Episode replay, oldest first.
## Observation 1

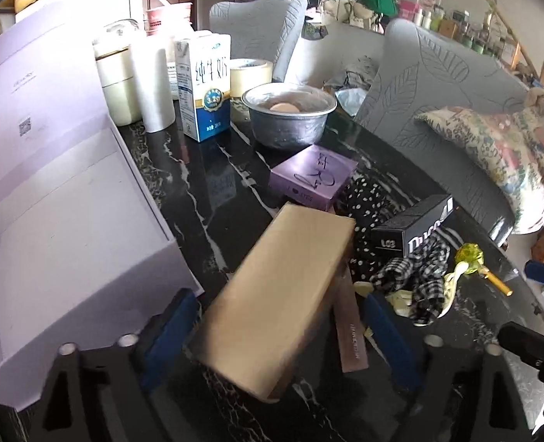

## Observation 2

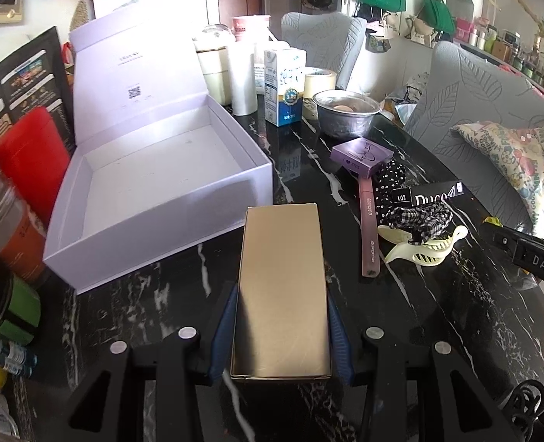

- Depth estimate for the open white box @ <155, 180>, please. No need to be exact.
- Approximately 27 cm.
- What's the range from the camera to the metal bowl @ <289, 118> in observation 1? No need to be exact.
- About 20 cm from the camera.
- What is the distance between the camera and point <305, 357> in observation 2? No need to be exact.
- Estimated at 9 cm.
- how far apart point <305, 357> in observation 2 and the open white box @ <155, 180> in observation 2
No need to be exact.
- Straight line: 26 cm.
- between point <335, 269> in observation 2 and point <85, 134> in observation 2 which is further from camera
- My answer is point <85, 134> in observation 2.
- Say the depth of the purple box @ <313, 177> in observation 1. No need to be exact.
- Around 18 cm.
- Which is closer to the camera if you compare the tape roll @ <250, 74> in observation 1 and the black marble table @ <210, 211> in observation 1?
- The black marble table is nearer.
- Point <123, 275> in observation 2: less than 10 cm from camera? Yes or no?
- No.
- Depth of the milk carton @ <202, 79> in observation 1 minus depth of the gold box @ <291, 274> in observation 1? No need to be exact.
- 10 cm behind.
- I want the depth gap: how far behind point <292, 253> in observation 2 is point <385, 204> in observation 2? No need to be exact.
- It's 8 cm deeper.
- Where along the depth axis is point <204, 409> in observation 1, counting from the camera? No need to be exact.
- Estimated at 10 cm.
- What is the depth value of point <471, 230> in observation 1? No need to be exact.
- Its depth is about 20 cm.
